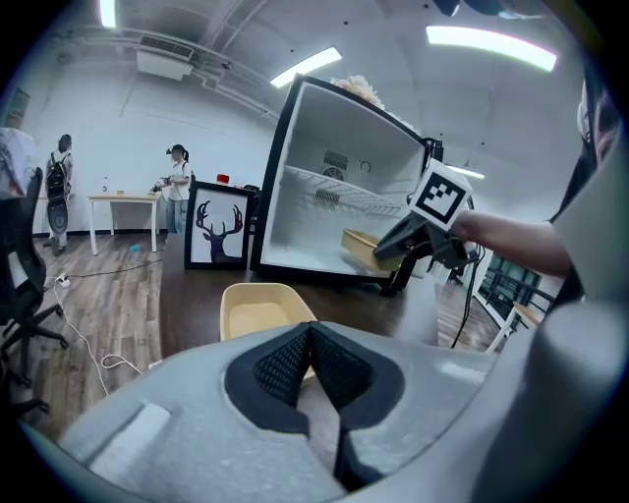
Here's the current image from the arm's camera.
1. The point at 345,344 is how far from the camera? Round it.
7 cm
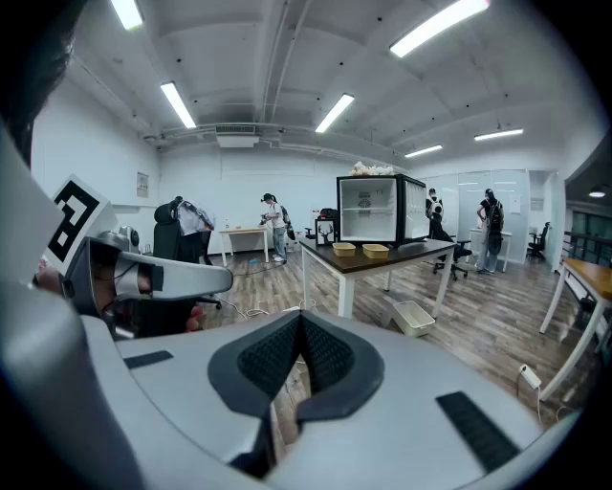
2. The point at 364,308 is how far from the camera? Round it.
142 cm
